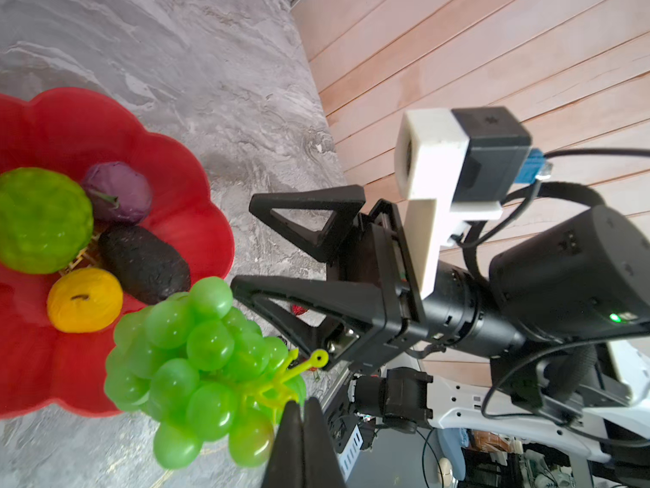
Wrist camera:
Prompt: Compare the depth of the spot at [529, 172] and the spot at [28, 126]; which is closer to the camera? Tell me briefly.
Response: Going with the spot at [529, 172].

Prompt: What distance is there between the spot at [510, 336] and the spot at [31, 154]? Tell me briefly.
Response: Somewhere around 39.7 cm.

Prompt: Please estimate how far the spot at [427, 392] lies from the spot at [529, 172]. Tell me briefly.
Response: Around 40.5 cm, point to point.

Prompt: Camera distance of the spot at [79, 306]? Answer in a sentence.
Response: That's 20.4 cm.

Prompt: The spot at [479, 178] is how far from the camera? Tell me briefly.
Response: 13.2 cm from the camera.

